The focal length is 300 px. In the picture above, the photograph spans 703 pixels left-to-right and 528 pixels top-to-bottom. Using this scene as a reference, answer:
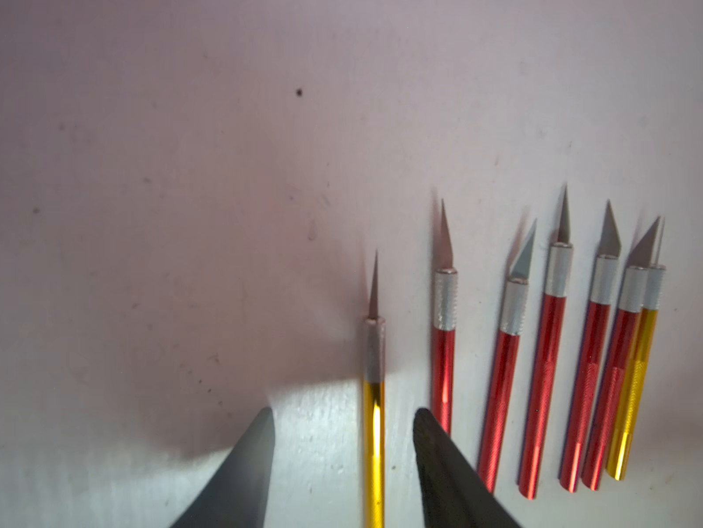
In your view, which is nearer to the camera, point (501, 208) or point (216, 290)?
point (216, 290)

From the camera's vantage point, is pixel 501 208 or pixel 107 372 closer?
pixel 107 372

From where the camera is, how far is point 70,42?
0.064 metres

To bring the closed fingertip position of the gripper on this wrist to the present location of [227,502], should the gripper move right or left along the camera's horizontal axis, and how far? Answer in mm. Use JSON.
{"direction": "left", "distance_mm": 23}

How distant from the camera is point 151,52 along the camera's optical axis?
0.230 feet

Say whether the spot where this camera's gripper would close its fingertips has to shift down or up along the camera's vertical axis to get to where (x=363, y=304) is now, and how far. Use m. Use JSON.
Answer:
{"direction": "up", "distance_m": 0.036}

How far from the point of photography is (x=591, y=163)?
13.1 cm

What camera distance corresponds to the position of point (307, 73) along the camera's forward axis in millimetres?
84

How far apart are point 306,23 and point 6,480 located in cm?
13.8

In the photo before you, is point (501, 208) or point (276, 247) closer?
point (276, 247)

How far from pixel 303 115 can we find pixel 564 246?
0.387 feet

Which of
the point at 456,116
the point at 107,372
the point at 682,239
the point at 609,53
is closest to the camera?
the point at 107,372

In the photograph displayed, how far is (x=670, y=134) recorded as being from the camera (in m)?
0.147

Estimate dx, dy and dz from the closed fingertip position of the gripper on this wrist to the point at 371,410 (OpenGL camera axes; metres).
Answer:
(0.010, -0.001, -0.013)

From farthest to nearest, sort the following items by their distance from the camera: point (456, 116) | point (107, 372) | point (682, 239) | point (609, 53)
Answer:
point (682, 239) > point (609, 53) > point (456, 116) > point (107, 372)

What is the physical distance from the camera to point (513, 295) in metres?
0.122

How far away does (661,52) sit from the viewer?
0.135 metres

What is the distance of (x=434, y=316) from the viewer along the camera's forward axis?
112mm

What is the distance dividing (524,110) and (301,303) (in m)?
0.107

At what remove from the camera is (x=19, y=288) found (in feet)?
0.224

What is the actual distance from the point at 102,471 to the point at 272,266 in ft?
0.235

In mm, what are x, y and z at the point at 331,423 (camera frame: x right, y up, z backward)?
(-7, -53, -106)

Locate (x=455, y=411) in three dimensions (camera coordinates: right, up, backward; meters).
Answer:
(0.043, -0.058, -0.127)

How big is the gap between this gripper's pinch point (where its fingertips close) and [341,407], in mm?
10

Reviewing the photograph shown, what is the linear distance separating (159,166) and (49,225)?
0.028 meters

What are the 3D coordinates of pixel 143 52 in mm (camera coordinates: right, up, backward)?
(-51, 48, -69)

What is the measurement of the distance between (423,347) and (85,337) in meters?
0.106
